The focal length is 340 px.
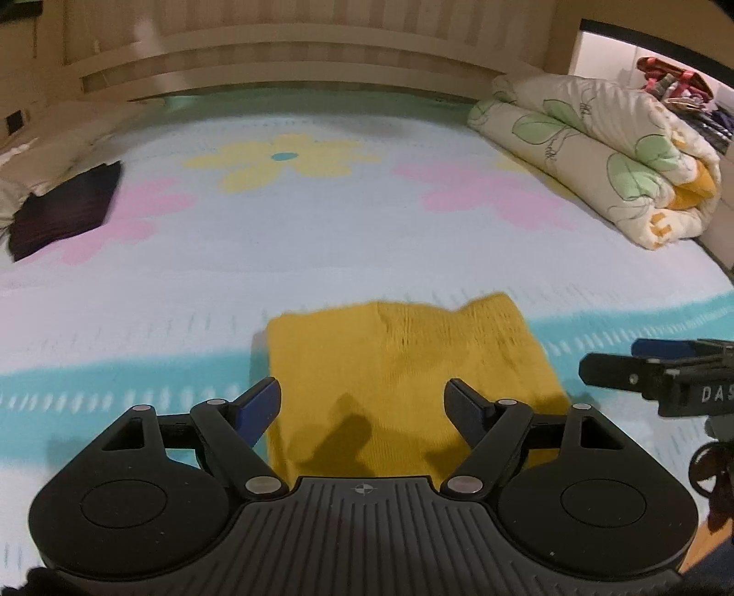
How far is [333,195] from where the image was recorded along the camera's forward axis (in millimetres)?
439

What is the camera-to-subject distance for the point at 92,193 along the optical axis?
0.389 meters

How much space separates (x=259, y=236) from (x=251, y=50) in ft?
2.803

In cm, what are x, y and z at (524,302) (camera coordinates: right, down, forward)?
(15.8, -0.9, 31.8)

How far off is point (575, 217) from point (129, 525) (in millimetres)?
633

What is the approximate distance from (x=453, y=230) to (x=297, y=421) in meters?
0.303

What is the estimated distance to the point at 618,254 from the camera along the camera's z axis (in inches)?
16.96

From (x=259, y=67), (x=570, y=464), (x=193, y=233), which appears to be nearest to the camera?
(x=570, y=464)

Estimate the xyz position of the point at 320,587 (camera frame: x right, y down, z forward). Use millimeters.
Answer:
(-7, 40, 37)

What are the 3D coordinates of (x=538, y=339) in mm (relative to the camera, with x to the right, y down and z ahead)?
(156, 25, 284)

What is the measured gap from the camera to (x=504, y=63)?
90.4 cm

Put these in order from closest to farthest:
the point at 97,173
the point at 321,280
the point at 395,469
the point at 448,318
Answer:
the point at 395,469
the point at 448,318
the point at 321,280
the point at 97,173

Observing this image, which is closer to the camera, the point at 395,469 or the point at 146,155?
the point at 395,469

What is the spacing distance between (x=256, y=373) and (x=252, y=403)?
122 mm

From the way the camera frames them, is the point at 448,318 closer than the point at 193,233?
Yes

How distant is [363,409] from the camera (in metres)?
0.200

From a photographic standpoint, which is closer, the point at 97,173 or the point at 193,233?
the point at 193,233

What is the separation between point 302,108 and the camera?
2.474 ft

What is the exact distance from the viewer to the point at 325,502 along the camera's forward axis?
0.057m

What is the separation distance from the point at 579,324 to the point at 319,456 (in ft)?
0.923

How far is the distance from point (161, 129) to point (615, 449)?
0.914m

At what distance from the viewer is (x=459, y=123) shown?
812 mm

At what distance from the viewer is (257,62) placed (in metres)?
0.804
